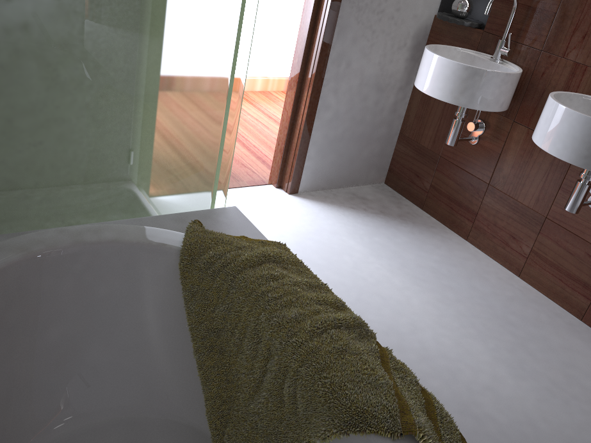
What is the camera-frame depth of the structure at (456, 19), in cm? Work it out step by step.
Edge pixels: (436, 14), (484, 26)
Real size parallel to the image plane ≈ 23.4 cm
Apparent size = sqrt((484 - 436)^2 + (26 - 14)^2) = 49 px
Focal length ≈ 570 px
Distance = focal length * real size / apparent size = 570 * 23.4 / 49 = 272.2 cm
